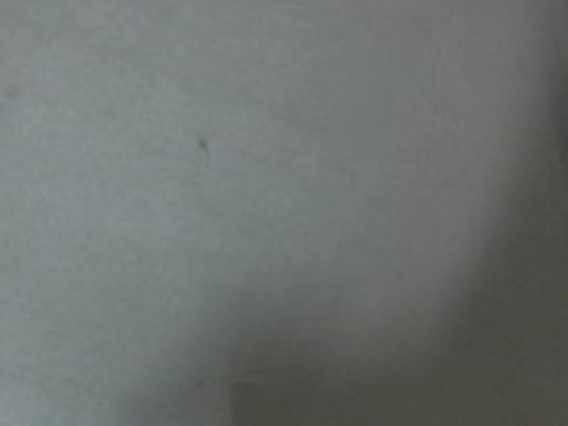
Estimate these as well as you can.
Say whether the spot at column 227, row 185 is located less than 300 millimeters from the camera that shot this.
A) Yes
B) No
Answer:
A
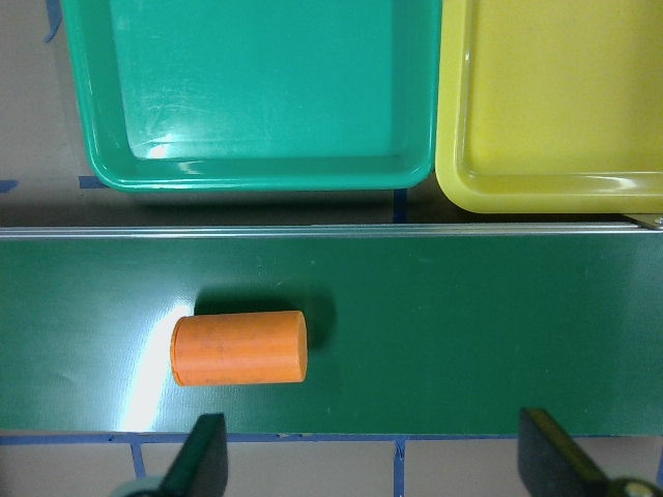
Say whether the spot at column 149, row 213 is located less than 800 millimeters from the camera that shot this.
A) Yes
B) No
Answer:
A
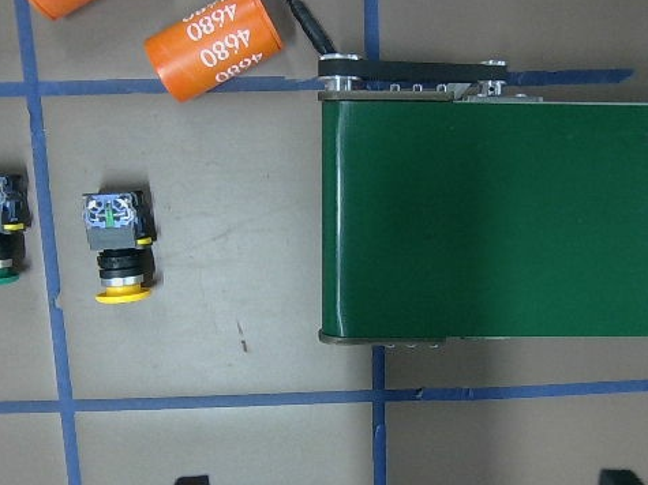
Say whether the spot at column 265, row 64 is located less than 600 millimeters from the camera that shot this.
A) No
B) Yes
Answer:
B
